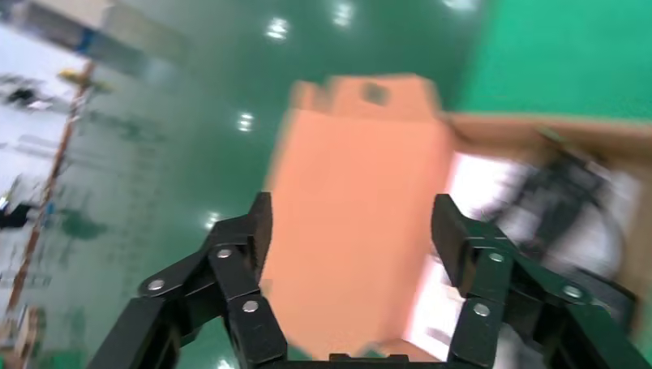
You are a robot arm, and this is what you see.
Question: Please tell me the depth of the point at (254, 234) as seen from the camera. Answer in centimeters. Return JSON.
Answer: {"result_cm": 12.7}

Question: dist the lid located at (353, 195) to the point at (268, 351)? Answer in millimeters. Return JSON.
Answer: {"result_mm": 265}

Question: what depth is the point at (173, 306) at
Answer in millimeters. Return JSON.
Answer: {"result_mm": 101}

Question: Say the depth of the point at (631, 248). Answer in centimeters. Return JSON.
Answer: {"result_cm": 21.3}

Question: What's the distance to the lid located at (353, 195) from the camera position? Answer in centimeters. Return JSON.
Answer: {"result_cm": 33.8}

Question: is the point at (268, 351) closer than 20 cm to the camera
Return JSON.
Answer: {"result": true}

